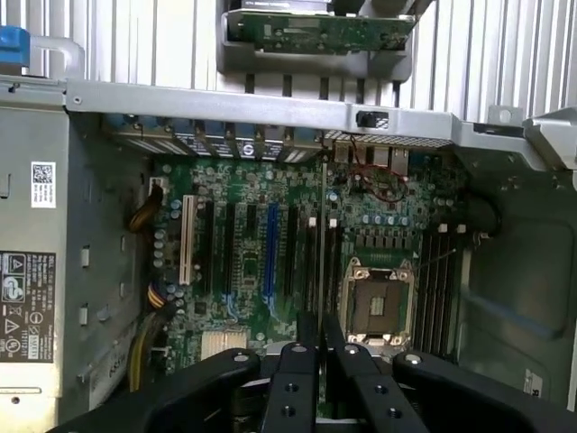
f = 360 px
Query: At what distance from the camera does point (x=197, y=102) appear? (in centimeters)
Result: 20.1
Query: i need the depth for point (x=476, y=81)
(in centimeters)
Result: 39.5
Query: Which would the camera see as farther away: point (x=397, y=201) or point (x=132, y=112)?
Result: point (x=397, y=201)
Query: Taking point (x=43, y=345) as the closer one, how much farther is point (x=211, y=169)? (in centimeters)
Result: 14.5
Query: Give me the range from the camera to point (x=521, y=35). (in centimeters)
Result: 39.8
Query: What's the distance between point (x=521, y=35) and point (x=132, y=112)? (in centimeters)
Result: 43.2
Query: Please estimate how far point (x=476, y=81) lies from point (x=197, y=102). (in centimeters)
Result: 33.9
